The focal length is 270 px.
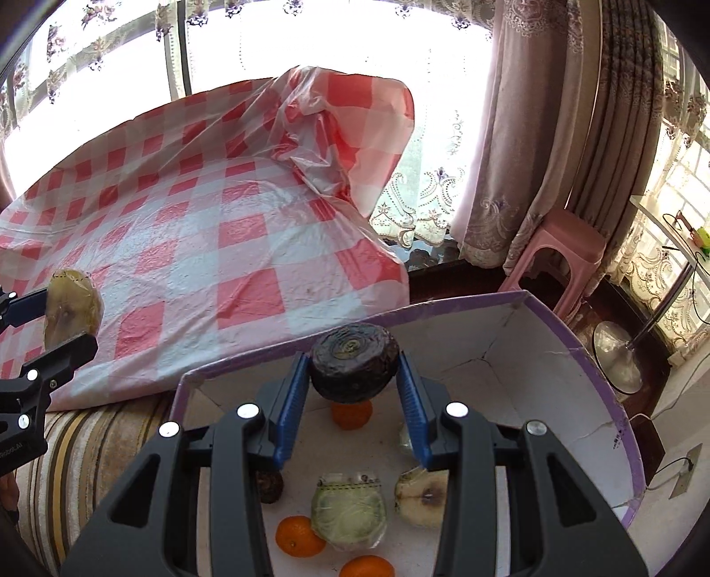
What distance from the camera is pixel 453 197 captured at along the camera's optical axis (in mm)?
1010

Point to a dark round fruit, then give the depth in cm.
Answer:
(354,362), 10.5 cm

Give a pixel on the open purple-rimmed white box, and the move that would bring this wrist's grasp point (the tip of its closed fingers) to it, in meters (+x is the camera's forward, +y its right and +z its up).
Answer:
(577, 355), offset (0.043, 0.191, -0.018)

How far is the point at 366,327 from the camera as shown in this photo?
12.1 cm

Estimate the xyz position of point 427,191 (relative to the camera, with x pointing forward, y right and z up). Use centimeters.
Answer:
(98.9, 28.6, 39.2)

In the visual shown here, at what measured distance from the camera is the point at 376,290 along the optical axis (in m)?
0.216

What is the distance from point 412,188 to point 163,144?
0.858m

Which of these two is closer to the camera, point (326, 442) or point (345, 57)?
point (326, 442)

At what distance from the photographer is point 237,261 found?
9.64 inches

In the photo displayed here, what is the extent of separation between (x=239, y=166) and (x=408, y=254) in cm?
86.9

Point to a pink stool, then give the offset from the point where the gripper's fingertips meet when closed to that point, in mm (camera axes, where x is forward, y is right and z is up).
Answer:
(568, 228), offset (613, 769, 266)

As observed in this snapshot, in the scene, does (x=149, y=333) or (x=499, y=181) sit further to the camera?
(x=499, y=181)

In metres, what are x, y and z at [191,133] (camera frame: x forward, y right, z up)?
(0.454, -0.362, 0.353)

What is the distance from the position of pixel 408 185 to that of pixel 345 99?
75.6 centimetres

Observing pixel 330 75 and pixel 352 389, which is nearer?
pixel 352 389

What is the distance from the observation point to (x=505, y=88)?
573 mm

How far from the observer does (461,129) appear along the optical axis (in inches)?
31.04

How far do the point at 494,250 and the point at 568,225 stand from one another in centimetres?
33.6

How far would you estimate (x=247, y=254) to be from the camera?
252 mm

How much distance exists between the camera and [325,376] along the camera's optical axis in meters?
0.105
